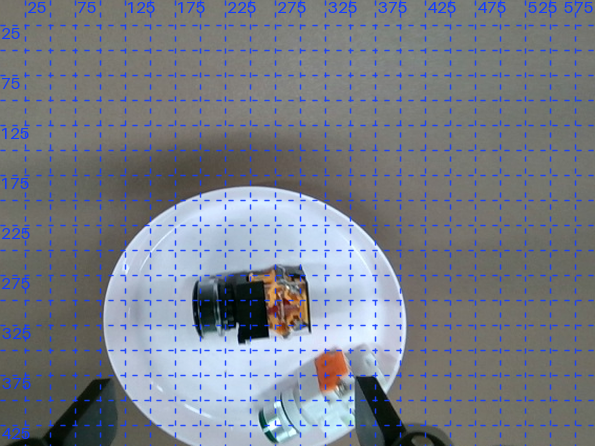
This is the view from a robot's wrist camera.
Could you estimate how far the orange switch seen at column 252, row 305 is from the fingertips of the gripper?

0.07 m

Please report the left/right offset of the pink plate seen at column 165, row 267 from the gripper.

0.05 m to the left

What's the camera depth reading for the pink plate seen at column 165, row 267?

0.25 m

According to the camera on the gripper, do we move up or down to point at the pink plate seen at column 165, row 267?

up

